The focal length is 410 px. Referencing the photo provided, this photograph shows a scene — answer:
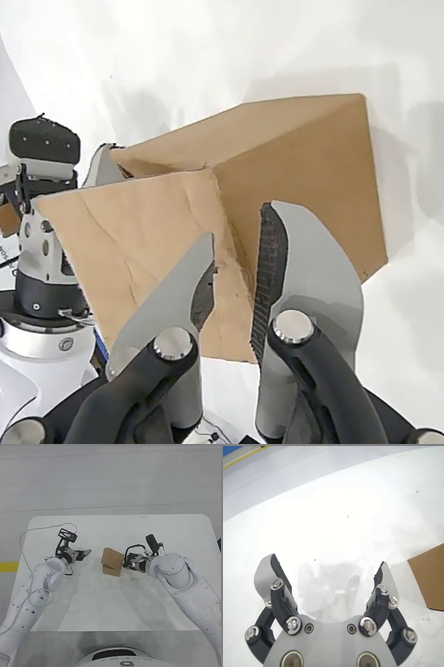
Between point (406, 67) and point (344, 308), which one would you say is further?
point (406, 67)

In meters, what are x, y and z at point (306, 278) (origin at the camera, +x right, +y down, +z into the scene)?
(0.019, 0.014, 0.099)

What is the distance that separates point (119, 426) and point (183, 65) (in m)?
0.223

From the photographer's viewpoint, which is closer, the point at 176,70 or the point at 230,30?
the point at 230,30

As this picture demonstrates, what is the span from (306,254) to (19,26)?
0.503m

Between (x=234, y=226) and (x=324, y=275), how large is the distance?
0.036m

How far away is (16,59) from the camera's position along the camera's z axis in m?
0.535

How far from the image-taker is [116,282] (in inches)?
6.45

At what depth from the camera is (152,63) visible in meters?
0.279

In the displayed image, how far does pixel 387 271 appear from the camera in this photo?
19.1 centimetres

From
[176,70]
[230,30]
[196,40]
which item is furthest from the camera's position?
[176,70]

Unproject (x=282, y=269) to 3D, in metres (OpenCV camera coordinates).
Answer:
(0.014, 0.013, 0.103)

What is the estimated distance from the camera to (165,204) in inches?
5.29

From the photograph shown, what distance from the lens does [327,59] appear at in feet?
0.548

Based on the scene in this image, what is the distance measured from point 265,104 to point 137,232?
0.092 metres

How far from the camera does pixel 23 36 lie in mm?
471

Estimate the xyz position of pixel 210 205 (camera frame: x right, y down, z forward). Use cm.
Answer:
(-0.5, -0.5, 12.4)

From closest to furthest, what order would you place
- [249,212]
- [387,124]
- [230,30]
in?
[249,212], [387,124], [230,30]

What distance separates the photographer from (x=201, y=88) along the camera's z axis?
9.73 inches

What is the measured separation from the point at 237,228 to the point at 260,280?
0.71 inches

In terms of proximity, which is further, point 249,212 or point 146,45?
point 146,45

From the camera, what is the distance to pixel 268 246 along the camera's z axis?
0.115 meters

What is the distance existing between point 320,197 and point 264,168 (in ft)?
0.095
